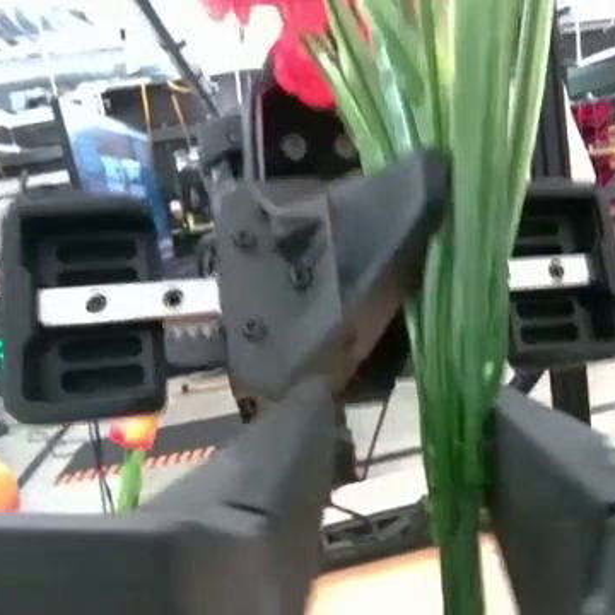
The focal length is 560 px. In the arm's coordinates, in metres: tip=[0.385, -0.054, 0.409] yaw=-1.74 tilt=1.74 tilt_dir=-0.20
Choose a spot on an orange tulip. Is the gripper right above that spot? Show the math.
Orange tulip: pixel (134, 441)
Going straight down, the gripper lands at: (400, 409)
Error right in the image ≈ -0.197 m
Error up in the image ≈ 0.295 m (as if seen from straight overhead; perspective puts the point's pixel below the landing spot)
Image right, in the arm's axes = (cos(yaw), sin(yaw)) = (cos(-1.74), sin(-1.74)) = (-0.168, -0.986)
Image up, in the arm's axes = (-sin(yaw), cos(yaw)) = (0.986, -0.168)
Move = error right × image right + error up × image up = -0.197 × (-0.168, -0.986) + 0.295 × (0.986, -0.168) = (0.324, 0.145) m
Goal = tip + move = (0.385, -0.054) + (0.324, 0.145) = (0.709, 0.091) m
Distance to move = √(0.324² + 0.145²) = 0.355 m
Lined up (within 0.02 m)? 0.355 ≥ 0.02, so no
